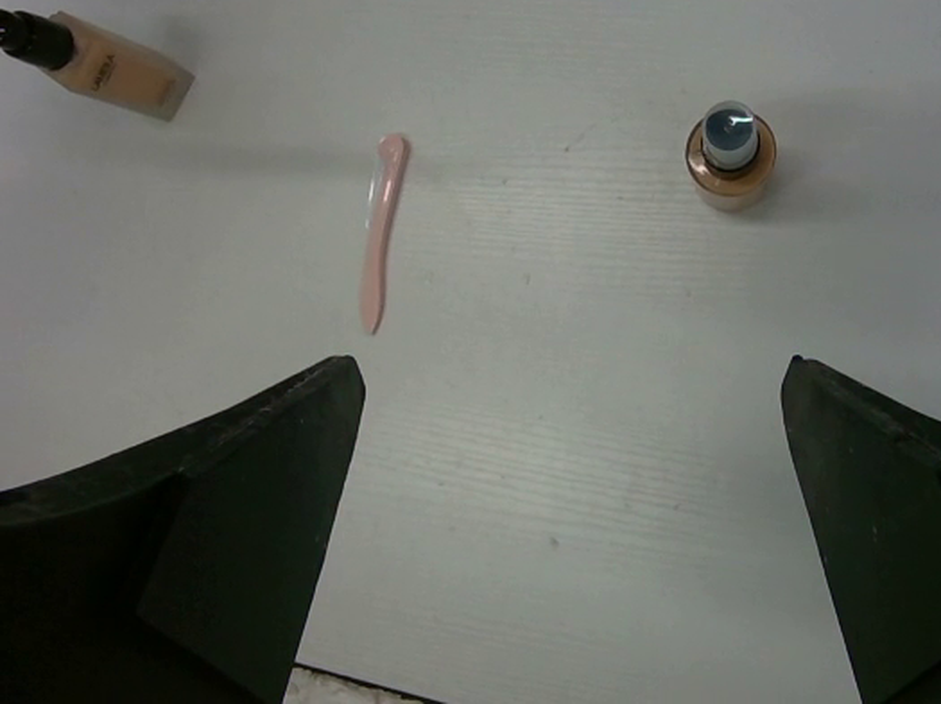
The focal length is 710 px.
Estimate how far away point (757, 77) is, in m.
0.333
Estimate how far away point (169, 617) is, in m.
0.080
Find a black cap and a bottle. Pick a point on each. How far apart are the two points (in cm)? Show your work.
Black cap: pixel (33, 40), depth ≈ 32.6 cm
Bottle: pixel (90, 60), depth ≈ 34.5 cm
Gap across the image ≈ 1.5 cm
Depth gap = 34.5 − 32.6 = 1.9 cm
Straight-line distance = √(gap across the image² + depth gap²) = √(1.5² + 1.9²) = 2.4 cm
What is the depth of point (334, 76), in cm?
38.4
